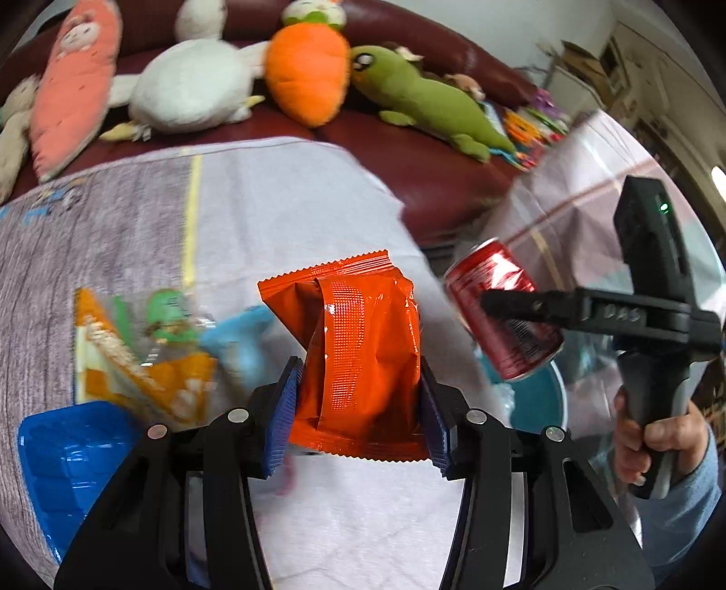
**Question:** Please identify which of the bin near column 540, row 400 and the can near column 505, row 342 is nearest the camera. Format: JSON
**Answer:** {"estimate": "can"}

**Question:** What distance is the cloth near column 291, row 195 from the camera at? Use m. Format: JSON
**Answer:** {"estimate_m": 0.319}

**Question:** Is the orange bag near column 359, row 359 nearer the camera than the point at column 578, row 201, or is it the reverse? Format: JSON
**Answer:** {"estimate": "orange bag near column 359, row 359"}

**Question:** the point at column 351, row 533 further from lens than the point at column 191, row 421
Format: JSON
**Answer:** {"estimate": true}

